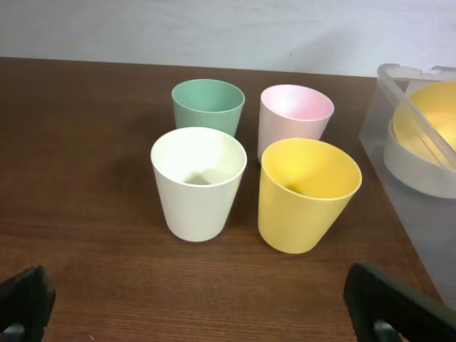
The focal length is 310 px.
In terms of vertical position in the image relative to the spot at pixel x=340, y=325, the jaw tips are further up.
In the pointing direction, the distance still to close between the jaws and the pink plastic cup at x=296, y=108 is 0.286 m.
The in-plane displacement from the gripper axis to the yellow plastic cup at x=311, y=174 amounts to 0.102 m to the right and 0.056 m down.
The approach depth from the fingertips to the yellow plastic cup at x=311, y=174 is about 0.186 m.
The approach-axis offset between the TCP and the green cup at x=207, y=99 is 0.296 m.
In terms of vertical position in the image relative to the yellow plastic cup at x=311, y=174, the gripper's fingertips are further down.
